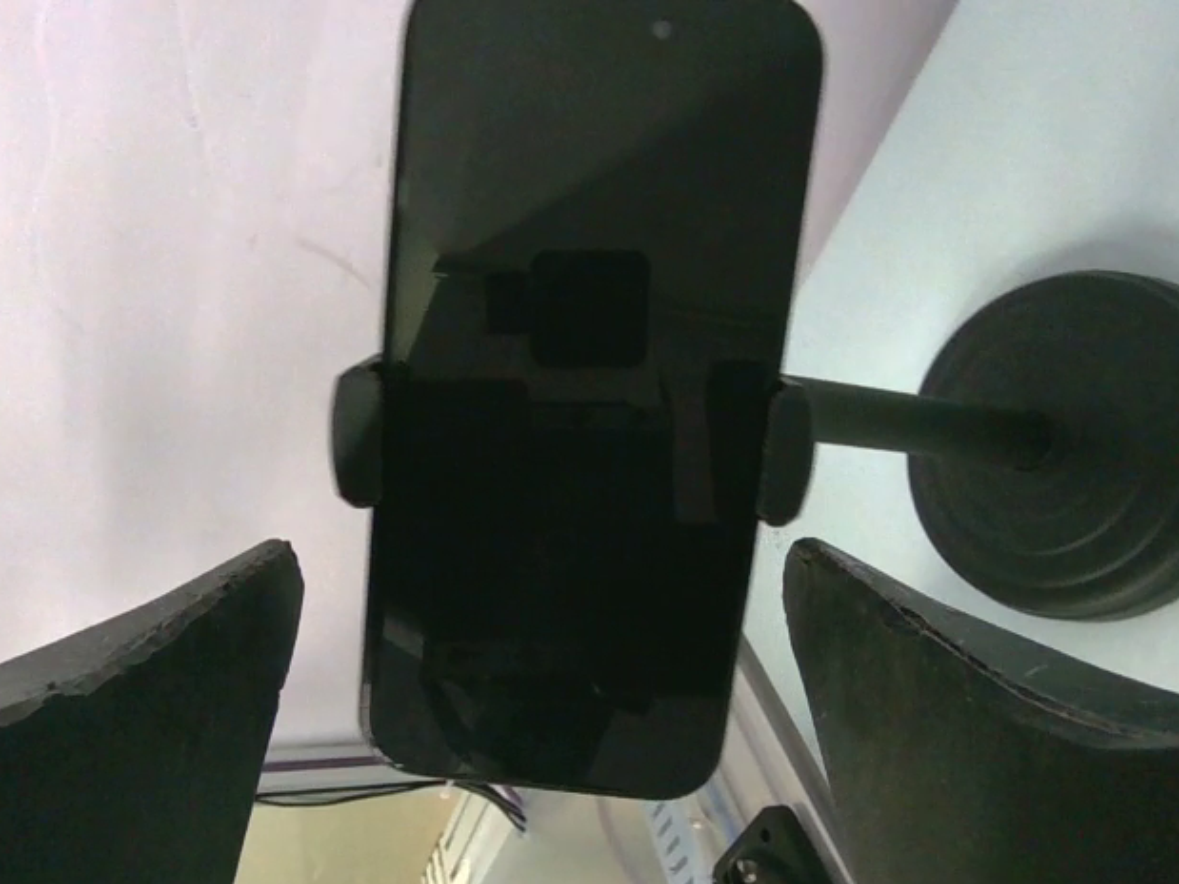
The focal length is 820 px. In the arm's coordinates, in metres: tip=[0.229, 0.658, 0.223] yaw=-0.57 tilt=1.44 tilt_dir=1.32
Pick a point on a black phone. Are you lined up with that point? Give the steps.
Black phone: at (585, 381)
Spot straight below the gripper: (538, 557)
Offset right in the image ~ 0.018 m
Offset up in the image ~ 0.028 m
Image right, in the arm's axes = (cos(yaw), sin(yaw)) = (cos(-0.57), sin(-0.57)) = (0.842, -0.540)
Image up, in the arm's axes = (-sin(yaw), cos(yaw)) = (0.540, 0.842)
Move = offset right * image right + offset up * image up = 0.018 * (0.842, -0.540) + 0.028 * (0.540, 0.842) = (0.030, 0.014) m
Target = tip + move = (0.229, 0.658) + (0.030, 0.014) = (0.259, 0.672) m
Distance to move = sqrt(0.030**2 + 0.014**2) = 0.033 m
Lined up (within 0.02 m)? 0.033 >= 0.02, so no
